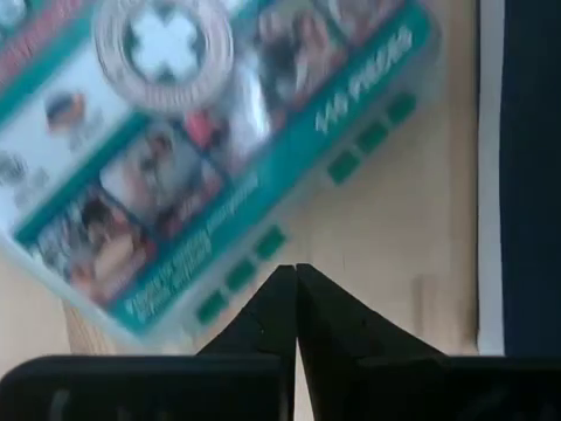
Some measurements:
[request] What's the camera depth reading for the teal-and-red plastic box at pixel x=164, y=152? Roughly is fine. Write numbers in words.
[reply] Twelve centimetres
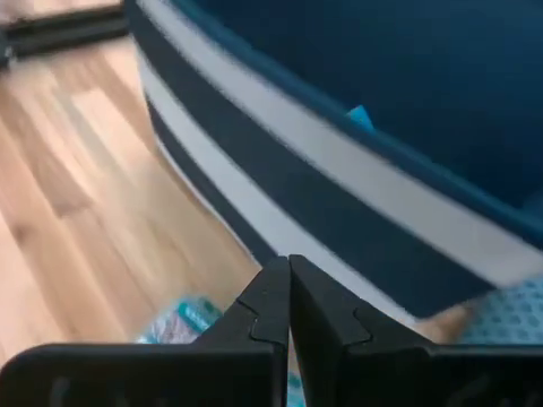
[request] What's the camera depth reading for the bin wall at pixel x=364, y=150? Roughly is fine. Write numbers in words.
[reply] Seventeen centimetres
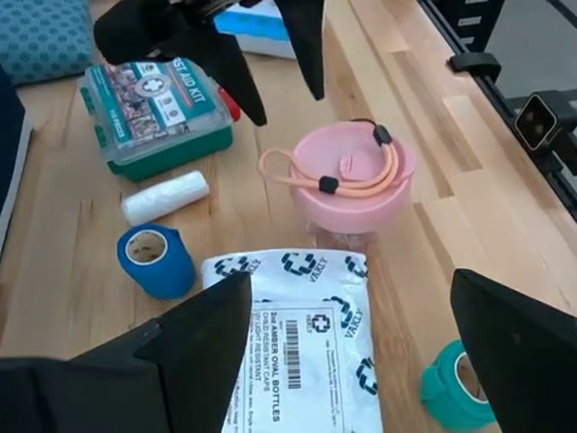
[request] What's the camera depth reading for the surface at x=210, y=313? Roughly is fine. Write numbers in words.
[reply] Eight centimetres
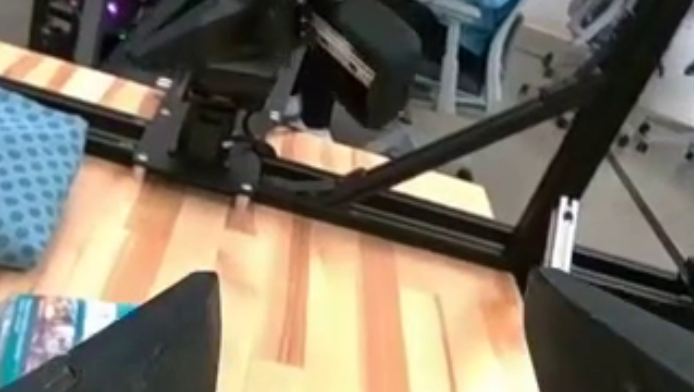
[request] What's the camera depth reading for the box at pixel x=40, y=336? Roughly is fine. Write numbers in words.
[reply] Forty-four centimetres
